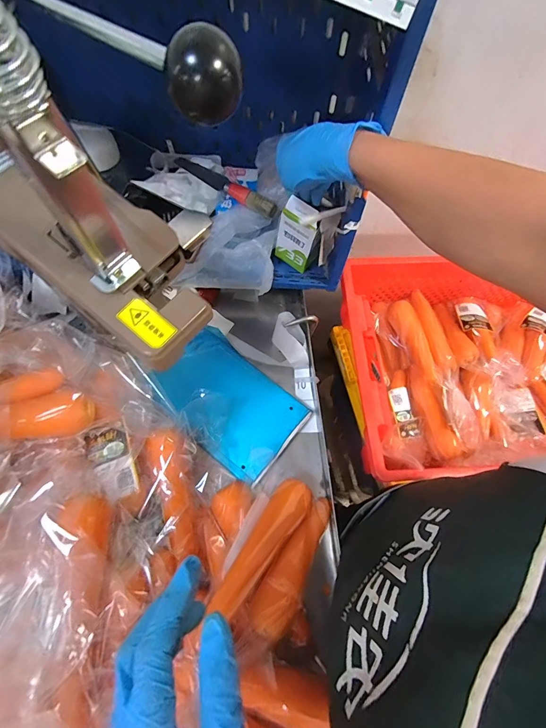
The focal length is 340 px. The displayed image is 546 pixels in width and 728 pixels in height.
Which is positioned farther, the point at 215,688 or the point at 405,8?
the point at 405,8

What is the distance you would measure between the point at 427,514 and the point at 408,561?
5.1 cm

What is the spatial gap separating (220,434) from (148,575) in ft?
0.619

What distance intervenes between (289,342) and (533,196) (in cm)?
32.9

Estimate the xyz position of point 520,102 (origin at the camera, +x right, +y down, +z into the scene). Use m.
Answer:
(0.386, -0.407, 0.534)

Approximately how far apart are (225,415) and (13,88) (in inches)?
16.00

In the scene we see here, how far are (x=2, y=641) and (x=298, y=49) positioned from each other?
0.712 m

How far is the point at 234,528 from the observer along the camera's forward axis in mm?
425

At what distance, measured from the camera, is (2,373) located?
0.385 m

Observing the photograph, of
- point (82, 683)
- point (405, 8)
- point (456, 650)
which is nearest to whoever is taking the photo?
point (456, 650)

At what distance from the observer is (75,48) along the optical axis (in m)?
0.456

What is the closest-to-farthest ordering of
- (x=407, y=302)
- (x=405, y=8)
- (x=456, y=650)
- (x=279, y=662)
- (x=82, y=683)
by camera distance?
(x=456, y=650) → (x=405, y=8) → (x=82, y=683) → (x=279, y=662) → (x=407, y=302)

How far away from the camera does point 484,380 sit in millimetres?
651

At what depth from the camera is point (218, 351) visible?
54.1cm

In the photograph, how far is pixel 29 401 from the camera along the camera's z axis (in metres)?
0.394

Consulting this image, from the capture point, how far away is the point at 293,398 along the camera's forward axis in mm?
515

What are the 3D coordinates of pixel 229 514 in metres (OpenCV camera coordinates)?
(-0.054, 0.187, 0.426)

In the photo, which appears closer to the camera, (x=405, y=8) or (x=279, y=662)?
(x=405, y=8)

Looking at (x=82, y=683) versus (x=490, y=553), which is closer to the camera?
(x=490, y=553)

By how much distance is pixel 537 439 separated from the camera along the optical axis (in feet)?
2.087

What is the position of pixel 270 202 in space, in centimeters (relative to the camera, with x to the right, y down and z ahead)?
(-0.4, -24.8, 52.6)

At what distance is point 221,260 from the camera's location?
557 mm

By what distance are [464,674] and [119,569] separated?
0.312 m
